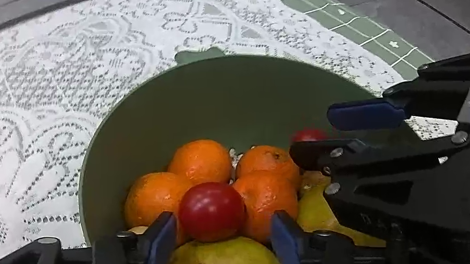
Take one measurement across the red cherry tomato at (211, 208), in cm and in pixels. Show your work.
Actual size: about 2.9 cm
Endpoints: (211, 182), (211, 241)
Apparent size = 241 - 182 = 59 px
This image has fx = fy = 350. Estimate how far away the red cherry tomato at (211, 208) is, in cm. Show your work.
Distance from the camera = focal length * actual size / apparent size = 350 * 2.9 / 59 = 17.2 cm
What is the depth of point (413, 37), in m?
1.397
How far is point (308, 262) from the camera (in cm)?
9.7
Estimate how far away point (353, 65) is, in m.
0.386
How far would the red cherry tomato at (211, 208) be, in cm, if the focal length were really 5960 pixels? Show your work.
Distance from the camera = focal length * actual size / apparent size = 5960 * 2.9 / 59 = 292.9 cm
